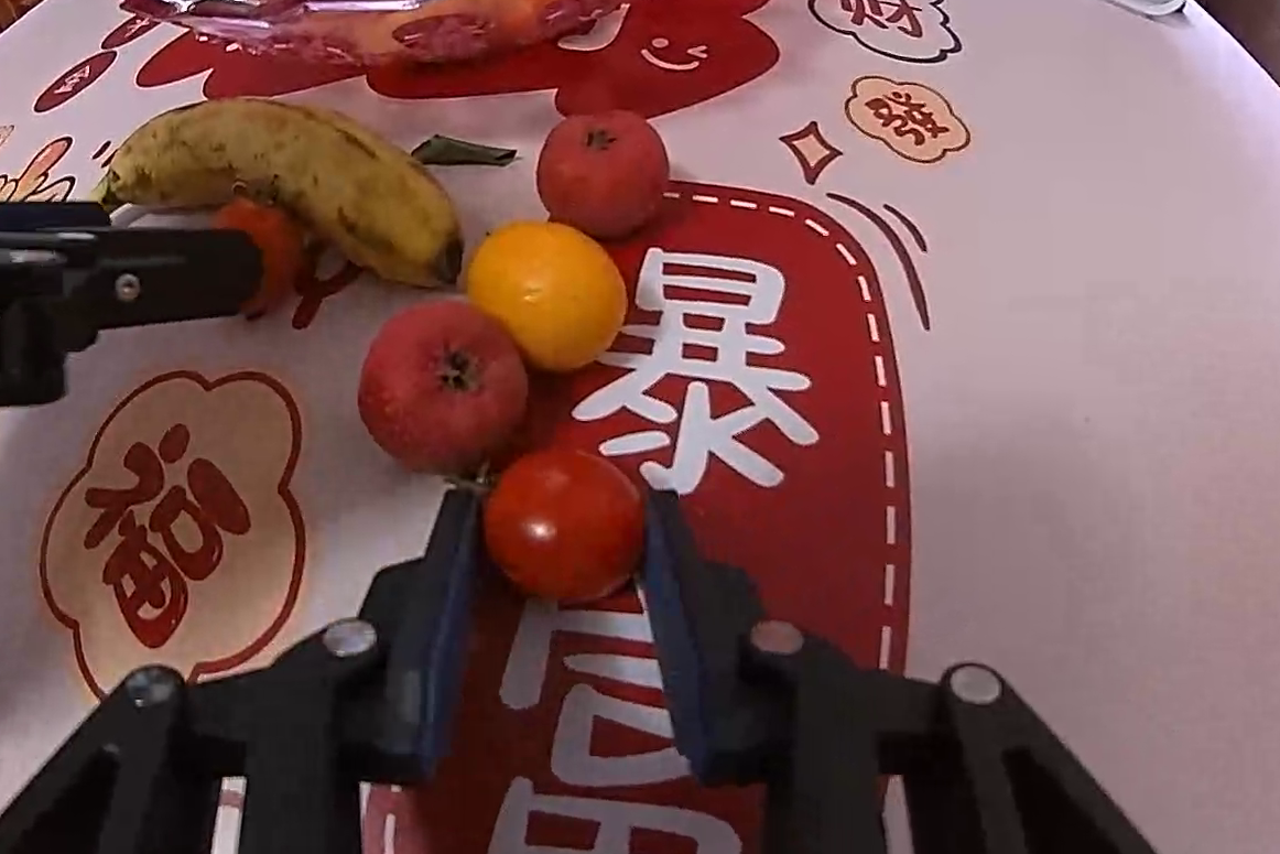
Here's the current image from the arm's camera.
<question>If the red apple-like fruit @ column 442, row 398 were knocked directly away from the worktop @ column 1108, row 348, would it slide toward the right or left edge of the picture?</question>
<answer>Left</answer>
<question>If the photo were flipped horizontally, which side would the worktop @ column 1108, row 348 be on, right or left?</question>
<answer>Left</answer>
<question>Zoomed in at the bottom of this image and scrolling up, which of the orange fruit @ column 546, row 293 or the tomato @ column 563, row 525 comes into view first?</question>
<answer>The tomato</answer>
